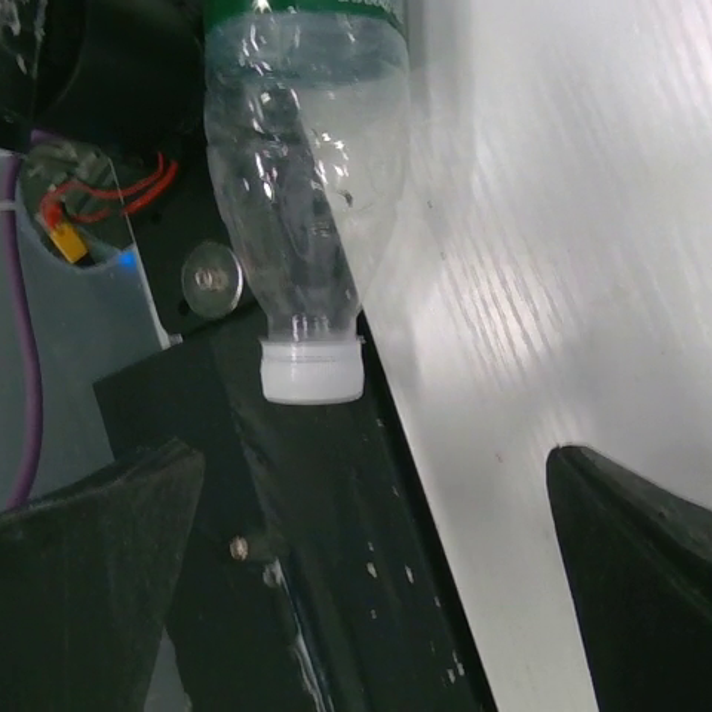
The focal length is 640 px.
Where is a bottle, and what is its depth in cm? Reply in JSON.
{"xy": [304, 55], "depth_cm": 17.4}
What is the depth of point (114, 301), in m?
0.283
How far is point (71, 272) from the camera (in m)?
0.293
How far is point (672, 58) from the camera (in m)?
0.183
